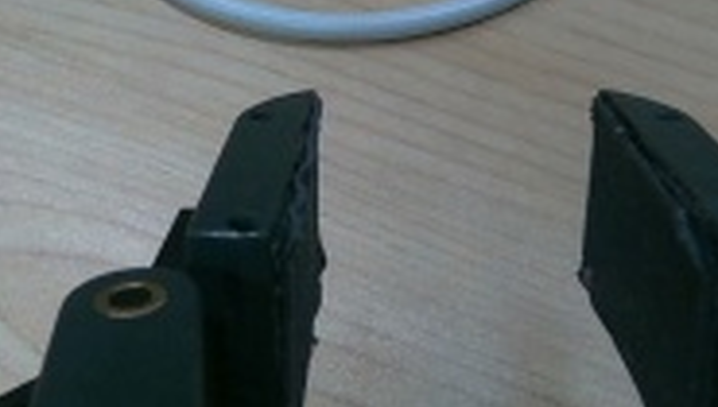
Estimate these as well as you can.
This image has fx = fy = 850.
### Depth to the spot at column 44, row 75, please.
about 0.167 m

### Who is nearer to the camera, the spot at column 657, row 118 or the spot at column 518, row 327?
the spot at column 657, row 118

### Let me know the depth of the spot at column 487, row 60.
about 0.162 m

